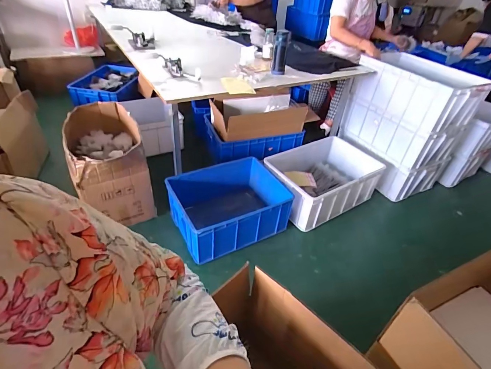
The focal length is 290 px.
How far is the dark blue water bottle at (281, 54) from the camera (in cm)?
144.2
